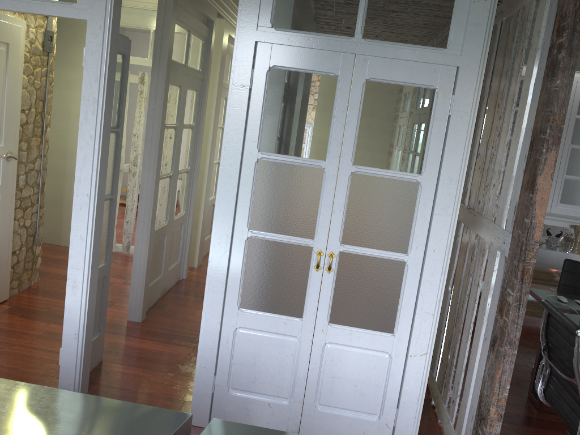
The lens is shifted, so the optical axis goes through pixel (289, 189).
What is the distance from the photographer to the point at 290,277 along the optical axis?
275cm

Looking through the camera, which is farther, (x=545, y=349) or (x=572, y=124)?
(x=572, y=124)

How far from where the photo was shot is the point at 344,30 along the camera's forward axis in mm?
2566

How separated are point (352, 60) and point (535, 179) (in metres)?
1.05

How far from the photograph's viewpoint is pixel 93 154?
2.75 m

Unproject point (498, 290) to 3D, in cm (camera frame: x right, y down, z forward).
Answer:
(107, 52, 259)

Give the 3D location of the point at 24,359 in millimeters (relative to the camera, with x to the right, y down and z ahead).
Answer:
(-1766, 1135, 3338)

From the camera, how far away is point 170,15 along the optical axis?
12.5ft

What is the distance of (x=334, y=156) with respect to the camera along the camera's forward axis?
263 centimetres

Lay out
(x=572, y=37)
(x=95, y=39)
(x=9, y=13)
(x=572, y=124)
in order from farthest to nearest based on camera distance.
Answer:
(x=572, y=124)
(x=9, y=13)
(x=95, y=39)
(x=572, y=37)

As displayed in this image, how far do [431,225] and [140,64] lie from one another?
4067mm

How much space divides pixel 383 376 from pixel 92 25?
96.9 inches

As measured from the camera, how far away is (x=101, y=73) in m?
2.70

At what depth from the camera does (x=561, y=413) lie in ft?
8.63

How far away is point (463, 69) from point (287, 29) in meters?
0.91

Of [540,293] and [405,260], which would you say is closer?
[405,260]

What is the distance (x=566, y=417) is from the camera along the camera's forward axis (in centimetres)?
258

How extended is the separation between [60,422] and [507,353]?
1949 millimetres

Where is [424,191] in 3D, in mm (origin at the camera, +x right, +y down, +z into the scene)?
(700, 12, 2609)

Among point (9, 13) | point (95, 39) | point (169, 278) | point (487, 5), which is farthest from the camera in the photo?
point (169, 278)

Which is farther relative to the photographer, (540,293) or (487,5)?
(540,293)

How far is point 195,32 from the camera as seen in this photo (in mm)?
4571

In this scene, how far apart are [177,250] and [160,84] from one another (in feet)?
6.06
